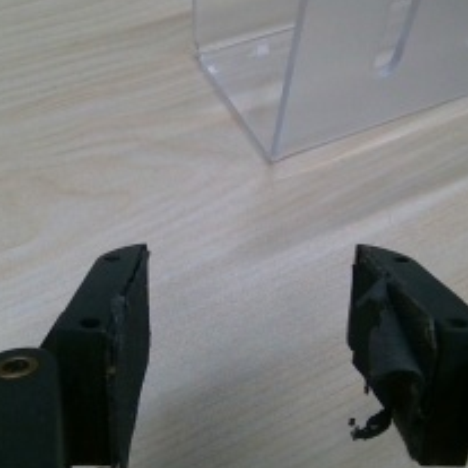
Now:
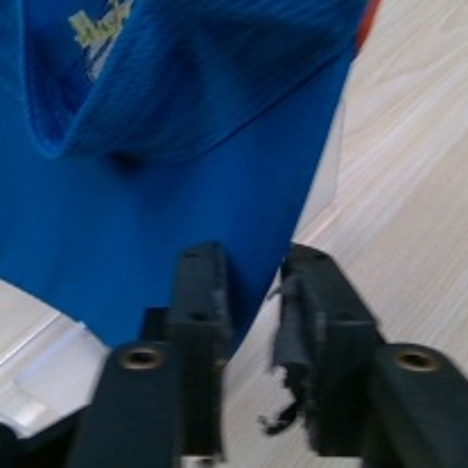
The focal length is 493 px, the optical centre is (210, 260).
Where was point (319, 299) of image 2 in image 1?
on the gripper
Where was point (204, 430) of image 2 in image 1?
on the gripper
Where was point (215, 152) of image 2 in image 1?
out of view
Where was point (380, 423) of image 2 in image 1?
on the gripper
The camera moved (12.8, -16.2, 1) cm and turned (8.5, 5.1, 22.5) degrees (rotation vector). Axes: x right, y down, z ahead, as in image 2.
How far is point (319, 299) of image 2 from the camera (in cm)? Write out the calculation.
Same point in image 1: it moves with the camera, so can't triangulate
Depth ≈ 8.5 cm
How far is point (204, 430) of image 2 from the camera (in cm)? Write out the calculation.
Same point in image 1: it moves with the camera, so can't triangulate
Depth ≈ 7.9 cm
